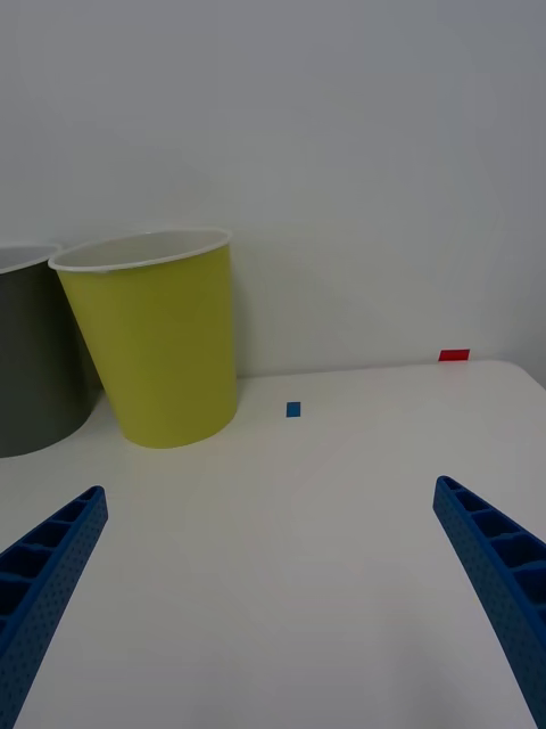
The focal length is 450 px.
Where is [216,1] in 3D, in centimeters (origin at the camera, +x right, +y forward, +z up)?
(-5.6, 48.1, 39.9)

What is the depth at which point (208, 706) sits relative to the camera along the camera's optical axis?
28.9cm

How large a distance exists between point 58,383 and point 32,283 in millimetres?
135

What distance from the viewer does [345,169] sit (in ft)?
1.787

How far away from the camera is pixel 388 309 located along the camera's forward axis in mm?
623

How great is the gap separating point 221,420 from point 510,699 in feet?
1.287

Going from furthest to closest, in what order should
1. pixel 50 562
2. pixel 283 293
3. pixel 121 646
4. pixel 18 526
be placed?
pixel 283 293 → pixel 18 526 → pixel 121 646 → pixel 50 562

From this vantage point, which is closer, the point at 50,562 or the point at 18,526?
the point at 50,562

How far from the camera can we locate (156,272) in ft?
1.463

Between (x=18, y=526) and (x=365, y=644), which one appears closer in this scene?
(x=365, y=644)

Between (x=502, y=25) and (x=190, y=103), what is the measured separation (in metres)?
0.346

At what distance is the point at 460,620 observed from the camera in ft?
0.995

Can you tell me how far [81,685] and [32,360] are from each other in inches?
14.50

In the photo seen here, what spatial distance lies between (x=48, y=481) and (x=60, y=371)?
142 millimetres

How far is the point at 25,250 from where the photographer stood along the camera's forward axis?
643 millimetres

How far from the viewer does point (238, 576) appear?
0.371 meters

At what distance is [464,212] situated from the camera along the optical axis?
1.800 ft

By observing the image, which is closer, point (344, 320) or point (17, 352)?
point (17, 352)

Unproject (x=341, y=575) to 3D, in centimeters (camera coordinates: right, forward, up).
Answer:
(5.8, 35.2, -16.4)

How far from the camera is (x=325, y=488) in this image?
444 millimetres

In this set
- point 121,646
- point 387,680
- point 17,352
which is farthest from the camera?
point 17,352

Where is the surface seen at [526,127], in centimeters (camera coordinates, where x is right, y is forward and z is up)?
(29.1, 49.8, 27.2)

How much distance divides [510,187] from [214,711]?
1.950 feet
